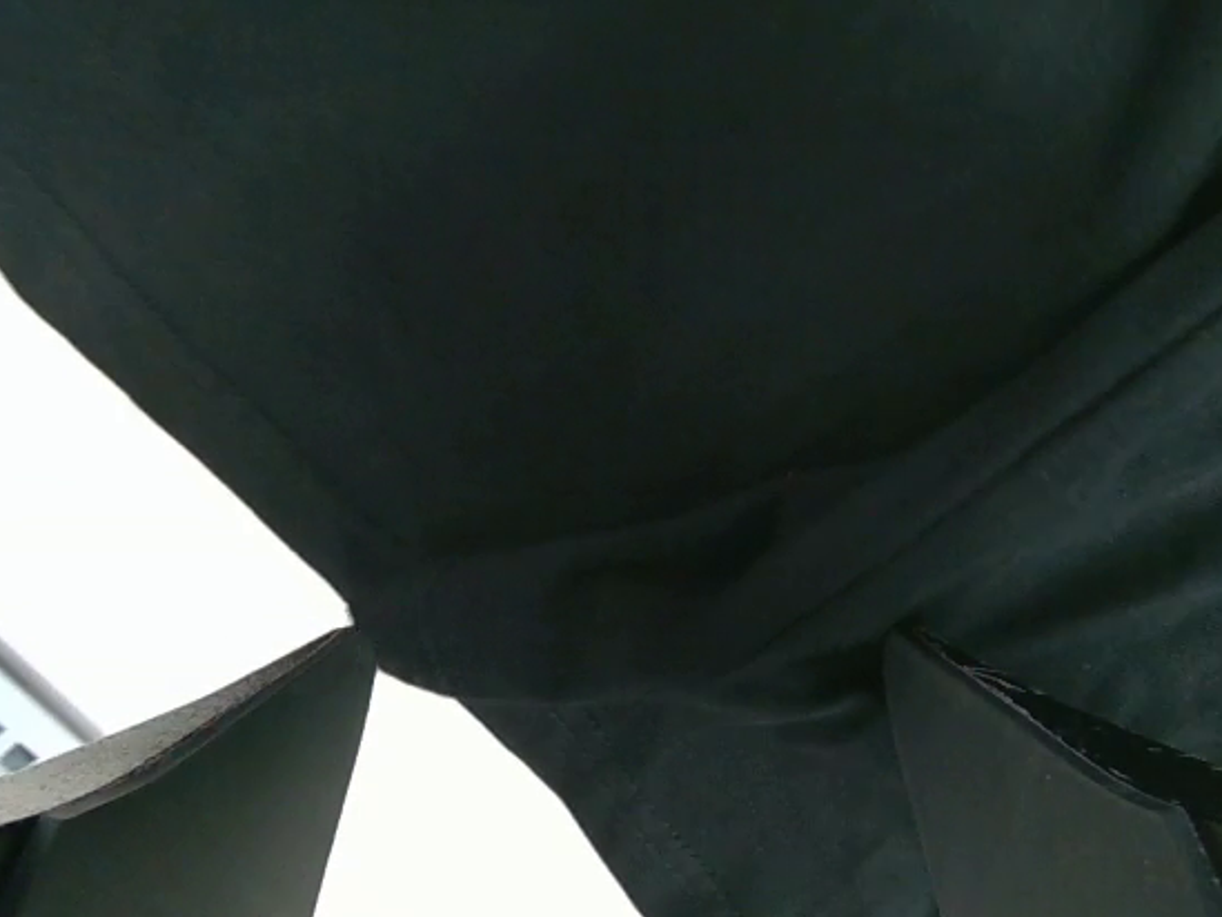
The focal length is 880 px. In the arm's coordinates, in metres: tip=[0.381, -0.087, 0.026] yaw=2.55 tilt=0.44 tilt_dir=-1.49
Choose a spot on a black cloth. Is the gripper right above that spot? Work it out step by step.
Black cloth: at (664, 350)
Going straight down, the gripper lands at: (621, 648)
Error right in the image ≈ 0.004 m
Error up in the image ≈ 0.050 m
Image right, in the arm's axes = (cos(yaw), sin(yaw)) = (cos(2.55), sin(2.55)) = (-0.830, 0.558)
Image up, in the arm's axes = (-sin(yaw), cos(yaw)) = (-0.558, -0.830)
Move = error right × image right + error up × image up = 0.004 × (-0.830, 0.558) + 0.050 × (-0.558, -0.830) = (-0.031, -0.039) m
New position = tip + move = (0.381, -0.087) + (-0.031, -0.039) = (0.350, -0.126) m
Distance to move = √((-0.031)² + (-0.039)²) = 0.050 m
Lined up (within 0.02 m)? 0.050 ≥ 0.02, so no
